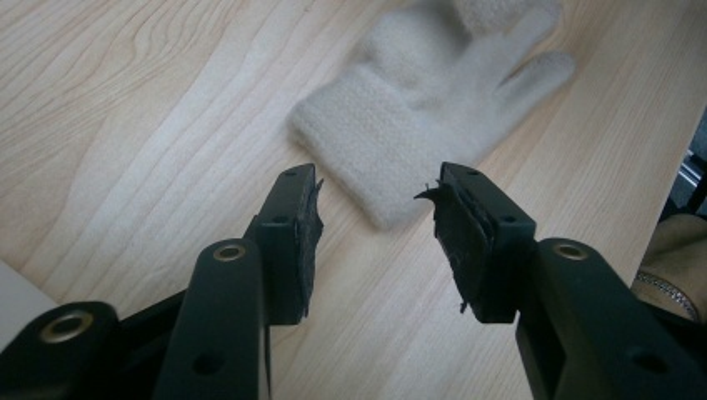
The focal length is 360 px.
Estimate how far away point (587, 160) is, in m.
0.209
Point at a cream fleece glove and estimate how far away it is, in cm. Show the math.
Location: (421, 107)
Endpoints: (379, 22), (494, 145)
Span in pixels = sqrt((494 - 379)^2 + (145 - 22)^2) = 168 px
True span: about 8.6 cm
Depth = focal length * true span / span in pixels = 360 * 8.6 / 168 = 18.4 cm
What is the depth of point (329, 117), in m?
0.167
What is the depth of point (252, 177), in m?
0.170
